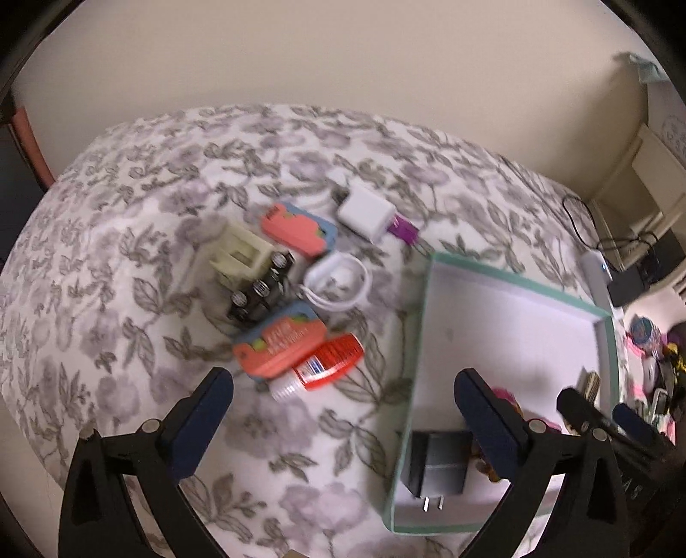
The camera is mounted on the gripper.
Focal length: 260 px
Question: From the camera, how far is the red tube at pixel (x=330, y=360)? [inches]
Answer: 7.3 in

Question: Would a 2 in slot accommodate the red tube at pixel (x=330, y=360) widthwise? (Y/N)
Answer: Y

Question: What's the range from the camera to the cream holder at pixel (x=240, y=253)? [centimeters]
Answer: 21.5 cm

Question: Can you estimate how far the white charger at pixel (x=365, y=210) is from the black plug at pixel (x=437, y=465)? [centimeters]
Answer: 22.2 cm

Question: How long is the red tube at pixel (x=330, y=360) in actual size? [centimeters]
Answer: 7.5 cm

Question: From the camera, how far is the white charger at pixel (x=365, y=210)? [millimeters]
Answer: 240 mm

